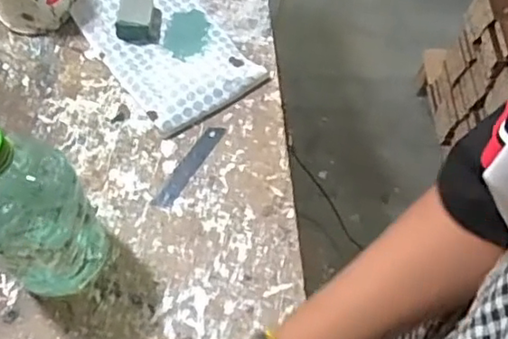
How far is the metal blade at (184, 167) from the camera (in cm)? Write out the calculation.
Edge pixels: (218, 127), (158, 207)
Real size ≈ 9.4 cm
Apparent size = √((218 − 158)² + (207 − 127)²) = 100 px
Focal length ≈ 610 px
Depth = focal length × real size ÷ apparent size = 610 × 9.4 ÷ 100 = 57.3 cm
